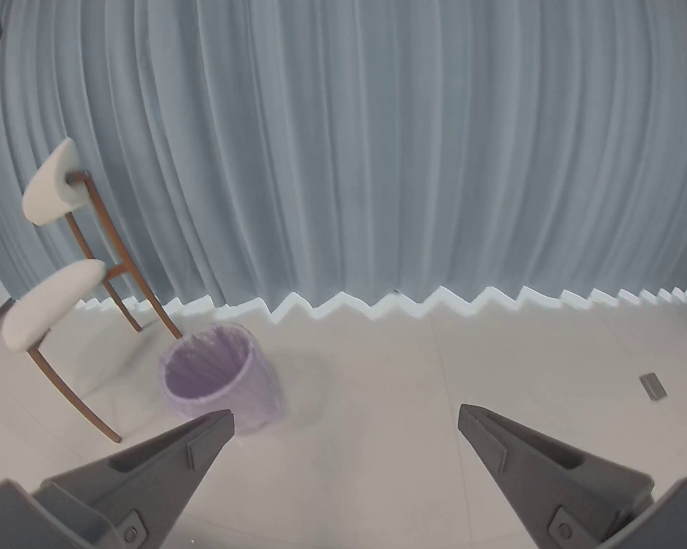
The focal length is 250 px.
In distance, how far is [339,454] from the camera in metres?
0.500

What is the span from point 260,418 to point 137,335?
82.2 centimetres

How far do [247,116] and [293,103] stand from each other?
17.0 centimetres

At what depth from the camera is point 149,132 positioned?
0.613 m

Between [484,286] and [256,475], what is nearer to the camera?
[256,475]

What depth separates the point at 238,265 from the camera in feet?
2.980

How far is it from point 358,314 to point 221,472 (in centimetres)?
66.0

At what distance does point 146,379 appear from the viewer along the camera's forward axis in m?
0.708

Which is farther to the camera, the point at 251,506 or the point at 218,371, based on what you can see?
the point at 218,371

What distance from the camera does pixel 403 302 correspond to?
0.919 metres

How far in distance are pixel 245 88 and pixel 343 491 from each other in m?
1.067

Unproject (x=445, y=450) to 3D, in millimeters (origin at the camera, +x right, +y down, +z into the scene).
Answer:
(244, 417, 473)

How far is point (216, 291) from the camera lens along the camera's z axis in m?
0.933

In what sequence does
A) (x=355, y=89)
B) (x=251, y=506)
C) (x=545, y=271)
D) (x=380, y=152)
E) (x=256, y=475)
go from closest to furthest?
(x=251, y=506)
(x=256, y=475)
(x=355, y=89)
(x=380, y=152)
(x=545, y=271)

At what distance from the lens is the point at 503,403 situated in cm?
53.8

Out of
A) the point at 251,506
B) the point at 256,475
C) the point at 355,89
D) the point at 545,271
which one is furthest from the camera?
the point at 545,271

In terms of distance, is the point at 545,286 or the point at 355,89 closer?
the point at 355,89

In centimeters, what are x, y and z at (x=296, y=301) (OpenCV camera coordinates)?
(-19.1, 11.0, 98.6)

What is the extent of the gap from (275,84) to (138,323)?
111.3 cm

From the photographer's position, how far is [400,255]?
33.42 inches

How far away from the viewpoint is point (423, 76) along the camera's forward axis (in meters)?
0.500

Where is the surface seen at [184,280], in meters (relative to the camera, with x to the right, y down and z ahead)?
(-0.686, 0.018, 0.954)

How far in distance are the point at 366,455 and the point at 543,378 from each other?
1.856 feet
